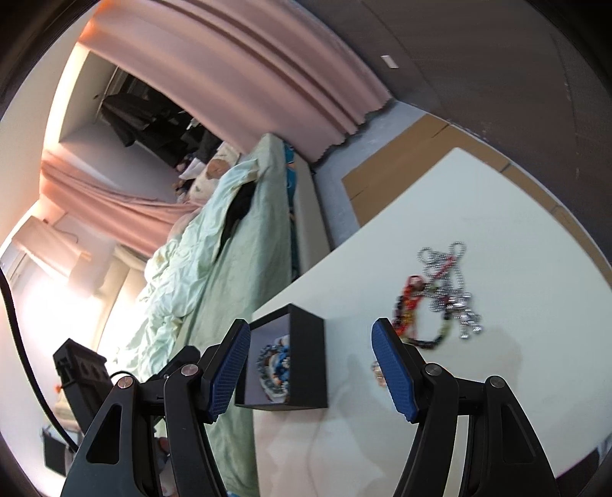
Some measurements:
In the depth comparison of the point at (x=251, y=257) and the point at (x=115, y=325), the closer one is the point at (x=251, y=257).
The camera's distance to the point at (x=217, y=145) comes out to 1.59 metres.
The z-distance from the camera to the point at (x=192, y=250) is 1.17 metres.
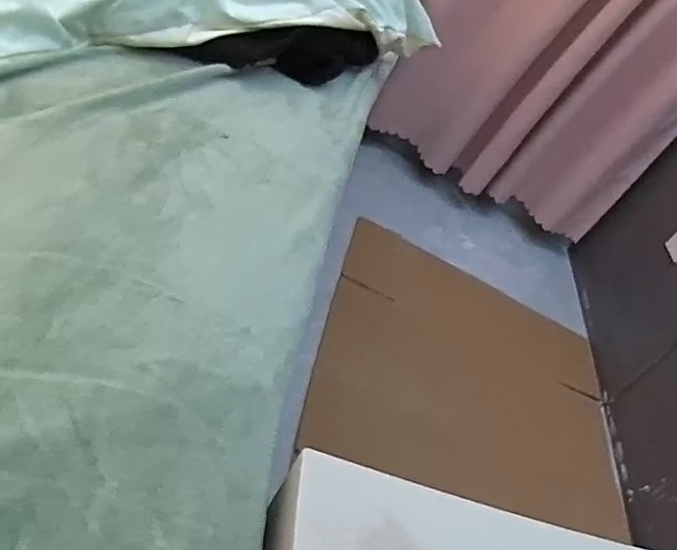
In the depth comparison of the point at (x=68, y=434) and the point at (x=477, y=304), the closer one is the point at (x=68, y=434).
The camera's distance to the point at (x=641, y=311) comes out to 1.30 metres.
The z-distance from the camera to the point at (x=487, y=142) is 1.58 metres.
